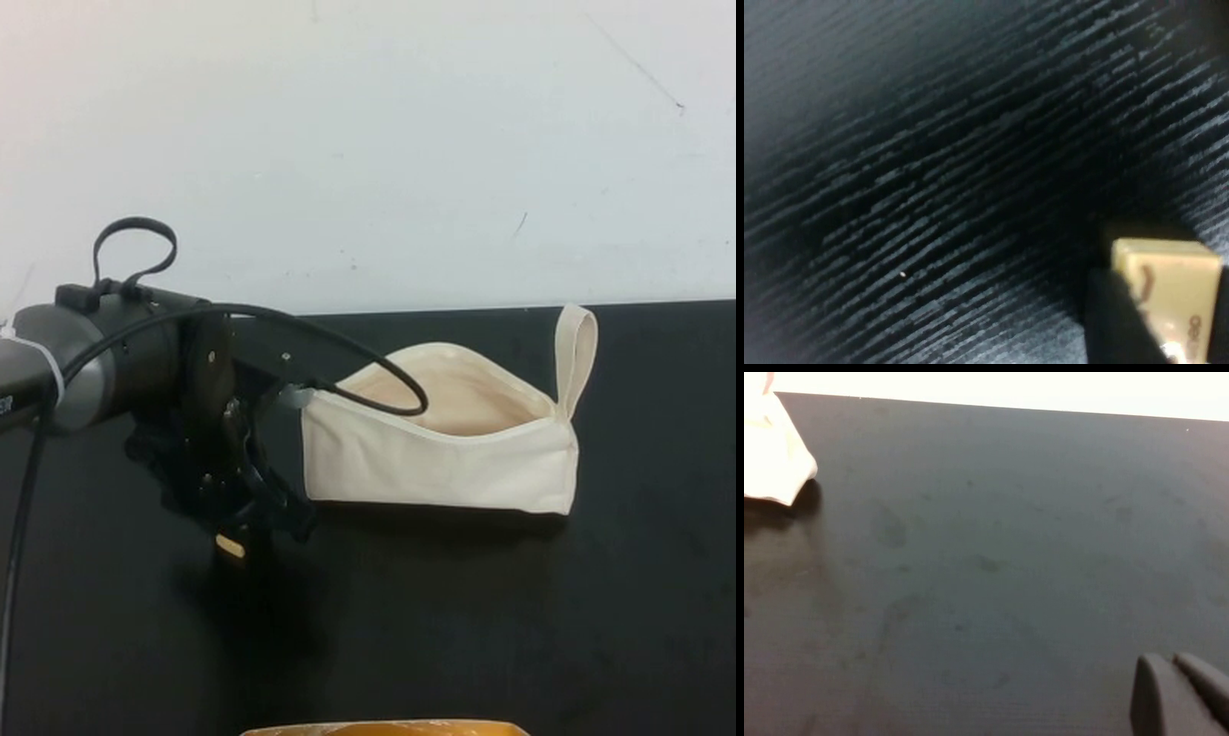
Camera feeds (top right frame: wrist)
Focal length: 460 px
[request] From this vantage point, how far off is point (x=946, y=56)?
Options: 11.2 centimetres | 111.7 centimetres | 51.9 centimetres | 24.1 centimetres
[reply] 11.2 centimetres
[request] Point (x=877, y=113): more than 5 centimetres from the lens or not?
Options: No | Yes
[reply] Yes
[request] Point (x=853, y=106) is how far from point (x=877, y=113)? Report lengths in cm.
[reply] 0.6 centimetres
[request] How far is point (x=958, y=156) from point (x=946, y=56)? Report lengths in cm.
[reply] 2.5 centimetres
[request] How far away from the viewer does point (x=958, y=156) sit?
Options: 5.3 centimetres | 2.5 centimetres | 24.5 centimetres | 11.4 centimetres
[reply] 11.4 centimetres
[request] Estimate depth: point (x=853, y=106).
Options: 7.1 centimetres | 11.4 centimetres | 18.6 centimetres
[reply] 11.4 centimetres
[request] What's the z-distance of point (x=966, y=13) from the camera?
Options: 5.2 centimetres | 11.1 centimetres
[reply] 11.1 centimetres
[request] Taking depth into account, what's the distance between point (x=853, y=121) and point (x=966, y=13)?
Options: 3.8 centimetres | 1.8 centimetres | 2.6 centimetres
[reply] 3.8 centimetres
